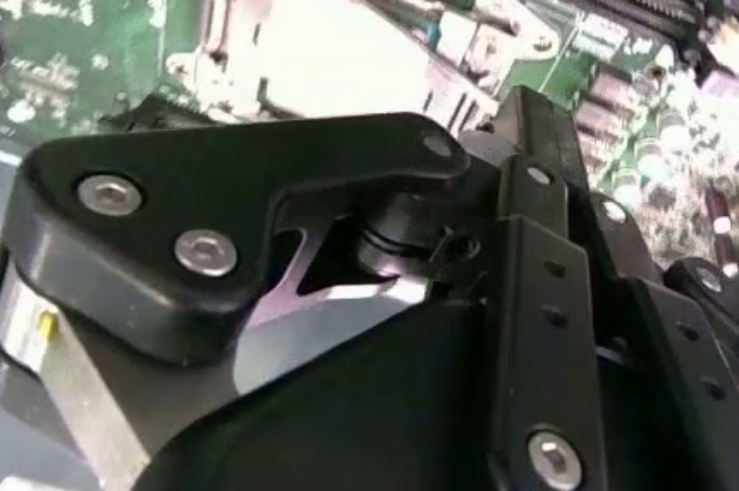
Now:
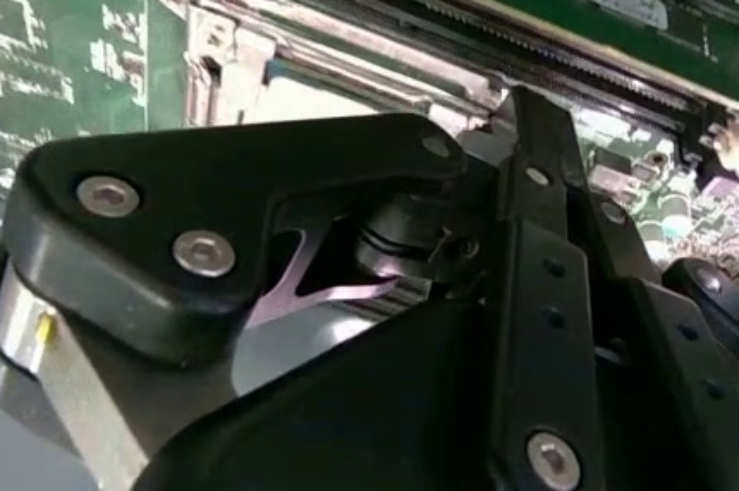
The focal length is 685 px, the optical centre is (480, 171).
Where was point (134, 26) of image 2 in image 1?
out of view
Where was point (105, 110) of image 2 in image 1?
[121, 32]
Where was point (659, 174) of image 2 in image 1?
[657, 89]
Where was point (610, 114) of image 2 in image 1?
[612, 18]
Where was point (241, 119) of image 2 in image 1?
[256, 36]
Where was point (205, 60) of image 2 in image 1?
out of view
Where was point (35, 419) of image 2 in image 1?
on the gripper
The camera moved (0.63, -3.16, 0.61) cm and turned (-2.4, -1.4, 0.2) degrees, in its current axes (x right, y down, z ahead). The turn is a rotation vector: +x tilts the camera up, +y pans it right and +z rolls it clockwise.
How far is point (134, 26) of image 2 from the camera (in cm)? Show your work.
Same point in image 1: out of view, so can't triangulate
Estimated depth ~ 17.1 cm
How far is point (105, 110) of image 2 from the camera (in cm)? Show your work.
Same point in image 1: (121, 32)
Lens distortion: small
Without the rotation = (121, 32) rotated by (2.4, 1.4, -0.2) degrees = (138, 5)
Disparity in y = 5 - 110 = -105 px
Pixels from centre = 5 - 171 = -166 px
Depth = (focal length * move down - pixels from centre * move ahead) / disparity = (685 * (-3.16) - (-166) * 0.61) / (-105) = (-2164.6 - (-101.26)) / (-105) = -2063.34 / (-105) = 19.7 cm
